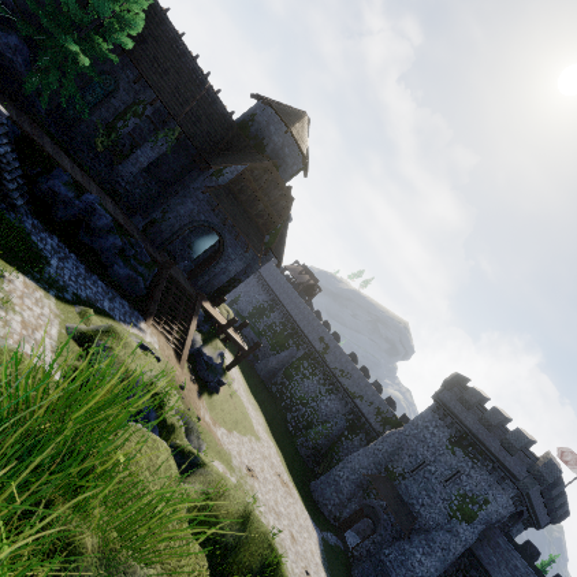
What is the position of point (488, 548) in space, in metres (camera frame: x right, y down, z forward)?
(15.28, 19.85, 30.55)

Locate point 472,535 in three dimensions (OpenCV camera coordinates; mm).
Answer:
(13595, 18239, 29781)

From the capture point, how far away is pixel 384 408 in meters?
43.1

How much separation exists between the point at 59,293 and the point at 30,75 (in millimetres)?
11472

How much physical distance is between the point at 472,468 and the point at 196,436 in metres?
26.4

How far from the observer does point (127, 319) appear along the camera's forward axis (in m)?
21.4

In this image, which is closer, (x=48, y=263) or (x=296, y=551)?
(x=48, y=263)

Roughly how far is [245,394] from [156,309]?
1783cm

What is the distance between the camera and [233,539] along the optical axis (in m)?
11.2

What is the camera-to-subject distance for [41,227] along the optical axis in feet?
66.4

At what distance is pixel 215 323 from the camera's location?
30859 millimetres

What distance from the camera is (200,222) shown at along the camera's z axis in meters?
28.6

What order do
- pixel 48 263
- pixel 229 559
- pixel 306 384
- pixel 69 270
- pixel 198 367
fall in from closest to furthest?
pixel 229 559 < pixel 48 263 < pixel 69 270 < pixel 198 367 < pixel 306 384

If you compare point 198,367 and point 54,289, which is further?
point 198,367

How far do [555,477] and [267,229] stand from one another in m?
27.0

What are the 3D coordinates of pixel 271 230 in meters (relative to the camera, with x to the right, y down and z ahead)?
(-1.11, -3.81, 30.87)

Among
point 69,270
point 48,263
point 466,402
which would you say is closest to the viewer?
point 48,263

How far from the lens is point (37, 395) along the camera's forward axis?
2.34 m

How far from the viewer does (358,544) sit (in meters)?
33.5

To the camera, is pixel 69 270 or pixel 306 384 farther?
pixel 306 384

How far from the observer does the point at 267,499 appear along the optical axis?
84.8 ft

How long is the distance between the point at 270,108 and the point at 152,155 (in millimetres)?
8898

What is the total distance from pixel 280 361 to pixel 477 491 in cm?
2880
